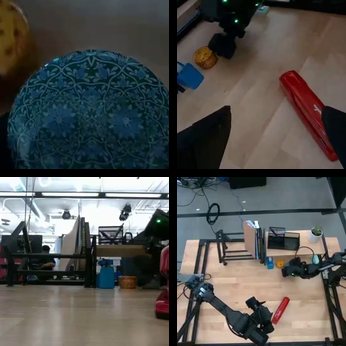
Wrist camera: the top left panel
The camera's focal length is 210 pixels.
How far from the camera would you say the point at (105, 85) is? Roughly 75 millimeters.
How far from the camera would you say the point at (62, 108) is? Roughly 72 millimeters.
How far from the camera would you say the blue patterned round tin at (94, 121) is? Roughly 72 millimeters.
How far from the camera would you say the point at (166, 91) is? Roughly 76 millimeters.
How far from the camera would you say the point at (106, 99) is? Roughly 73 millimeters.
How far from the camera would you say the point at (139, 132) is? Roughly 71 millimeters.
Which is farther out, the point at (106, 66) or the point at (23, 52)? Farther: the point at (23, 52)
